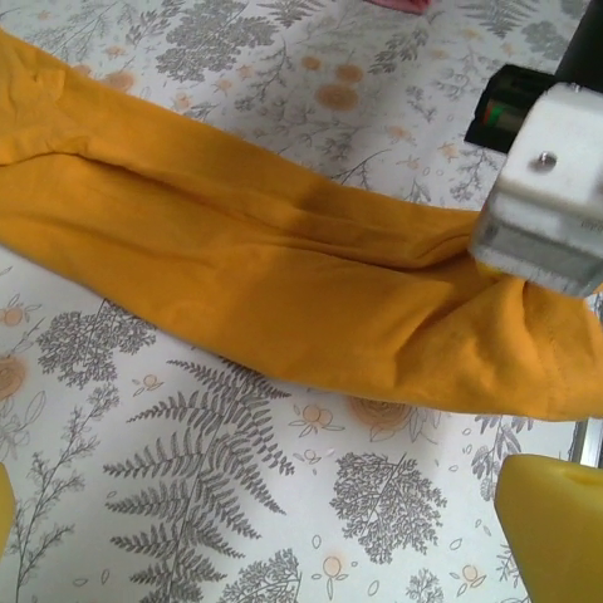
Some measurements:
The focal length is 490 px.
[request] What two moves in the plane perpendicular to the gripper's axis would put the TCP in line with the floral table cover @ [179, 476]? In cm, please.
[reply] In the tool frame, pointing the fingers straight at the floral table cover @ [179, 476] calls for a shift of 3.9 centimeters left and 13.3 centimeters down.
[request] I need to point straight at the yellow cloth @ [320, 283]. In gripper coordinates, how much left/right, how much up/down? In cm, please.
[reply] To line the gripper up with the yellow cloth @ [320, 283] in its own frame, it should move 4.6 centimeters right and 5.4 centimeters down.
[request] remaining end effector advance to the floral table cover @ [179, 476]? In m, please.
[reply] Looks like 0.131 meters.
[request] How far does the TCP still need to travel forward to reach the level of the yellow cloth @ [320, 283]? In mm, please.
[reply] Roughly 218 millimeters.
